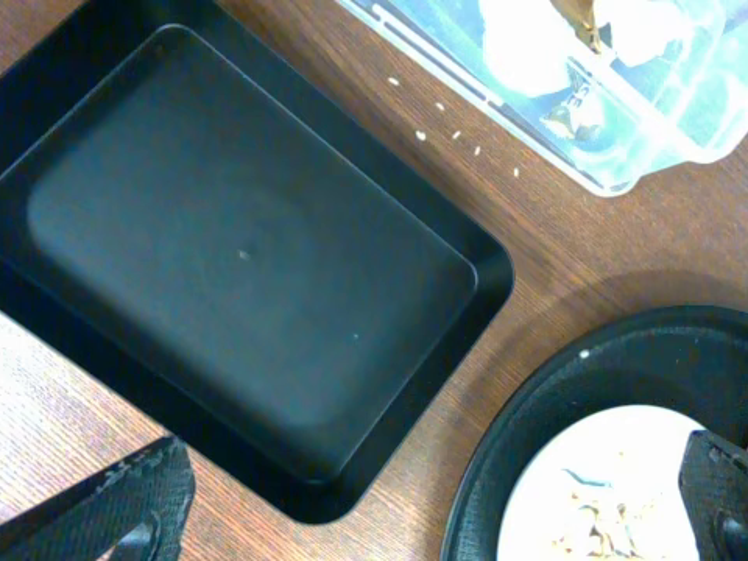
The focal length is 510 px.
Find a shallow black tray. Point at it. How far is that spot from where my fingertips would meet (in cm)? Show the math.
Where the fingertips would meet: at (436, 461), depth ≈ 9.5 cm
Shallow black tray: at (187, 223), depth ≈ 29.7 cm
Ahead = object depth - fingertip depth = 29.7 - 9.5 = 20.2 cm
Right of the fingertips ≈ -14.9 cm
Down from the fingertips ≈ -6.8 cm
Distance = √(ahead² + right² + down²) = √(20.2² + (-14.9)² + (-6.8)²) = 26.0 cm
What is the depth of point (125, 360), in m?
0.282
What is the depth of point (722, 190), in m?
0.388
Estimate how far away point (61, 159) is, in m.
0.284
